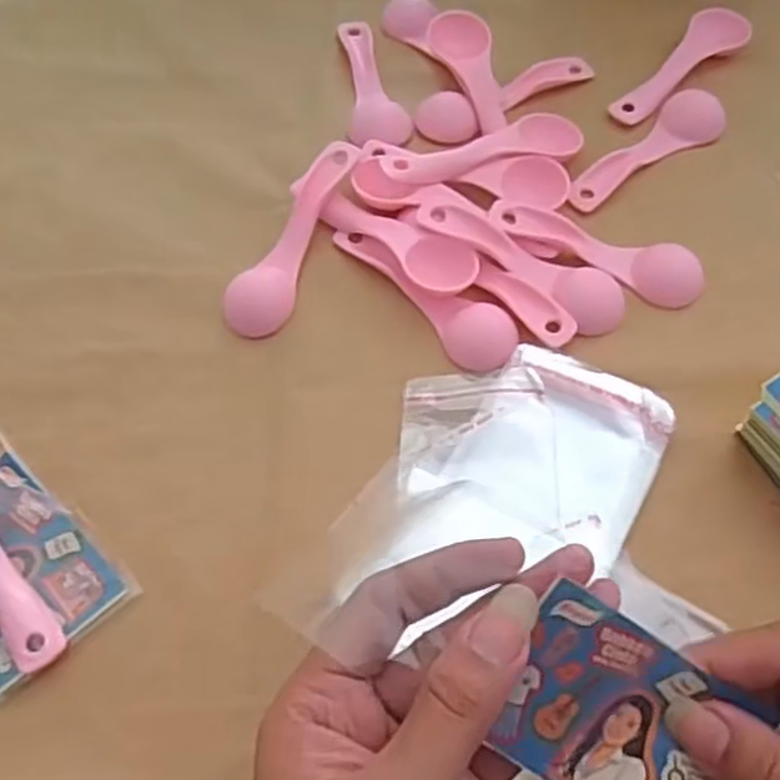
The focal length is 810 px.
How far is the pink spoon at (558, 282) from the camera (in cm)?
40.3
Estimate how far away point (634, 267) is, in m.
0.402
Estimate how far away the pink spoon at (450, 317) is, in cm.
39.5
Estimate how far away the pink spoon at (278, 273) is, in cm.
40.8
